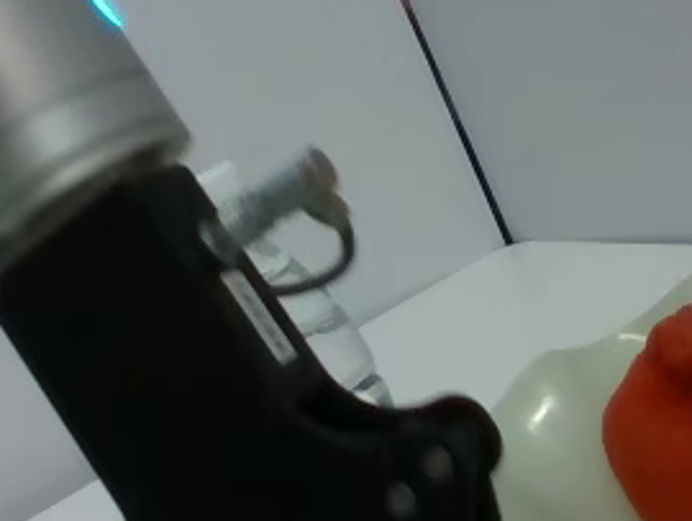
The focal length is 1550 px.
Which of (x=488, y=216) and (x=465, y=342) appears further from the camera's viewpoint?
(x=488, y=216)

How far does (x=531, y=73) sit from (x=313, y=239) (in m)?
0.17

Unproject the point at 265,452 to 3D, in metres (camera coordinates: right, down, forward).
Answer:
(-0.015, 0.036, 0.289)

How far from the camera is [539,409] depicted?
54.6 cm

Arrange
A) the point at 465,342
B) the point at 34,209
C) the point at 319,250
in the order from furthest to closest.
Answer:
the point at 319,250, the point at 465,342, the point at 34,209

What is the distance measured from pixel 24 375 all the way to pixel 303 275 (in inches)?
16.66

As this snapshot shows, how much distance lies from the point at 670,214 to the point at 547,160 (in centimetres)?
9.6

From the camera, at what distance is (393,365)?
2.743ft

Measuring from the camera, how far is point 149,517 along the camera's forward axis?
0.986ft

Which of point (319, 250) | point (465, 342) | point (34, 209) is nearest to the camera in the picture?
point (34, 209)

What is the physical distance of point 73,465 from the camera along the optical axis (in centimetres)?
88.8

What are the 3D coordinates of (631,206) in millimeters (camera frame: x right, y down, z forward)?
(156, -30, 850)

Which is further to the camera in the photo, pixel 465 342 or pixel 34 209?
pixel 465 342

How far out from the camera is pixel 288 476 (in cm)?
28.8

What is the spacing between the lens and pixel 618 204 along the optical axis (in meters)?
0.86

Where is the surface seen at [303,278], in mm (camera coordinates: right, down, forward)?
(-13, 6, 488)

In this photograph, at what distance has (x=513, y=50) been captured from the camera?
869mm

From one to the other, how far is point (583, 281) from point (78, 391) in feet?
1.86

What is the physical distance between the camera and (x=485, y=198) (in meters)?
0.97

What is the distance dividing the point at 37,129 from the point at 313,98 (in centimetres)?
64.3

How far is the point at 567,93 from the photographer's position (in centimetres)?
84.7

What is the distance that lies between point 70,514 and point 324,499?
570 mm
